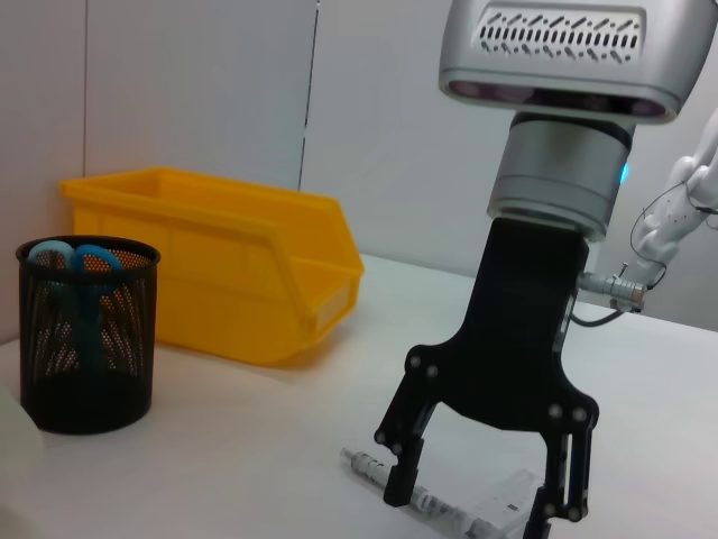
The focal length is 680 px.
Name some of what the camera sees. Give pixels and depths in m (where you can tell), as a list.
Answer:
- yellow bin (214, 264): 0.518 m
- clear ruler (507, 496)
- blue-handled scissors (73, 264)
- black mesh pen holder (89, 338)

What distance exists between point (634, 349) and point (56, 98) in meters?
0.574

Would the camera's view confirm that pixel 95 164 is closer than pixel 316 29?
Yes

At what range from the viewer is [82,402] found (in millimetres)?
409

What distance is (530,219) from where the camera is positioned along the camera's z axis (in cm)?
28.2

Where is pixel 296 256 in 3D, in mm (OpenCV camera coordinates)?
(-51, -14, 634)

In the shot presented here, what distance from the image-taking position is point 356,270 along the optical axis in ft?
2.031

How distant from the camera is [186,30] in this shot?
0.660 metres

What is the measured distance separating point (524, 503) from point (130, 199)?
35.0 cm

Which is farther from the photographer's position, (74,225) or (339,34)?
(339,34)

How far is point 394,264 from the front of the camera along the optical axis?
90.0 cm

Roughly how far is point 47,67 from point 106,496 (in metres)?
0.327

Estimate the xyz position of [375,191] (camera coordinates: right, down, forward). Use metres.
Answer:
(0.032, -0.108, 0.917)

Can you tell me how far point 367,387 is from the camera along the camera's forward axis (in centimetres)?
53.0

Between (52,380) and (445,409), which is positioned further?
(445,409)

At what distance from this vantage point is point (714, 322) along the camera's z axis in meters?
2.386

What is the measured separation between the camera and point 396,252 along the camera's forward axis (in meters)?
0.924

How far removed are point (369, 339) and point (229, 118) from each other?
309 millimetres
